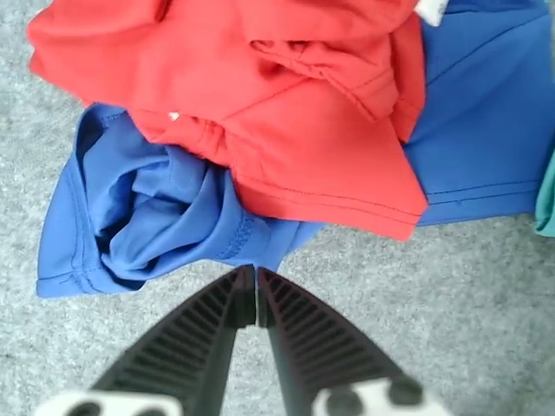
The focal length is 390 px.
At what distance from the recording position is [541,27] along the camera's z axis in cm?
19.1

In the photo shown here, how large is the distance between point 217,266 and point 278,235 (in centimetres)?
6.5

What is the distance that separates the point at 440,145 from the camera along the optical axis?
8.23 inches

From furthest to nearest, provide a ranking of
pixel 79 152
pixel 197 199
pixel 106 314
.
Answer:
pixel 106 314 > pixel 79 152 > pixel 197 199

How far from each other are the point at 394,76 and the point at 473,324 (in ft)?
0.505

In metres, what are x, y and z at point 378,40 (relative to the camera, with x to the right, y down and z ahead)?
(0.044, -0.073, 0.169)

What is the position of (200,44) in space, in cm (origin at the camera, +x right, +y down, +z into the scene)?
(-3.2, -7.0, 16.7)

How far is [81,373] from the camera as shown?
0.268m

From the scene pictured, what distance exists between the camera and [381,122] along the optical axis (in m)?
0.184

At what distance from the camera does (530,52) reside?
19.4cm

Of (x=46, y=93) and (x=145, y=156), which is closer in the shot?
(x=145, y=156)

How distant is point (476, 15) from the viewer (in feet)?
0.621

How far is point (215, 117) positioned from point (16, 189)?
0.157 meters

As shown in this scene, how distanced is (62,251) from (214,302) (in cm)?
14.3

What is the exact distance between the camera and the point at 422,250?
22.9cm

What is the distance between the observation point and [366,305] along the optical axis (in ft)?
0.785

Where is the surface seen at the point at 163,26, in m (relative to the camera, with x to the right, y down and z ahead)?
(-0.049, -0.080, 0.173)

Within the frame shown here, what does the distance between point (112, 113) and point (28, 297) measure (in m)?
0.144

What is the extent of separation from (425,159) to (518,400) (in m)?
0.164

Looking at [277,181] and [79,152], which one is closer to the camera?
[277,181]

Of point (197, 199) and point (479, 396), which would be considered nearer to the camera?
point (197, 199)

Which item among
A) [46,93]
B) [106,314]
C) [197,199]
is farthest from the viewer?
[106,314]

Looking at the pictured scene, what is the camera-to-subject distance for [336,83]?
0.550ft
